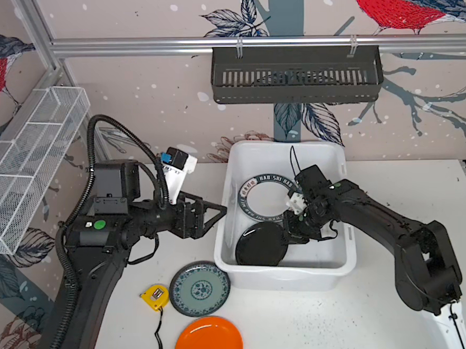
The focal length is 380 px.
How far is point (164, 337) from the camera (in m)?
0.892
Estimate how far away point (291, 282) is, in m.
0.906
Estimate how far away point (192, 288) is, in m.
0.960
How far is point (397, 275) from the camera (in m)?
0.631
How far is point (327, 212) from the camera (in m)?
0.785
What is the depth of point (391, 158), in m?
1.262
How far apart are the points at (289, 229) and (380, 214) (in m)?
0.262
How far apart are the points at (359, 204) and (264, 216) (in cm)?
38.7
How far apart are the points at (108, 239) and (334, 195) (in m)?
0.432
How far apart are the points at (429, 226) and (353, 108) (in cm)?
58.7
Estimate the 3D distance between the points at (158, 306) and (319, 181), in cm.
48.4
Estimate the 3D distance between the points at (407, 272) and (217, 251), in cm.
42.6
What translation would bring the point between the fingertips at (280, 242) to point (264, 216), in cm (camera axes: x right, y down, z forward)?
-4.3, -6.4, 6.7
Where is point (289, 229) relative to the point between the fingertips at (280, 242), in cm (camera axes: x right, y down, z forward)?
1.9, -4.3, -10.3
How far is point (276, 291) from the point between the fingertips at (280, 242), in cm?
12.6
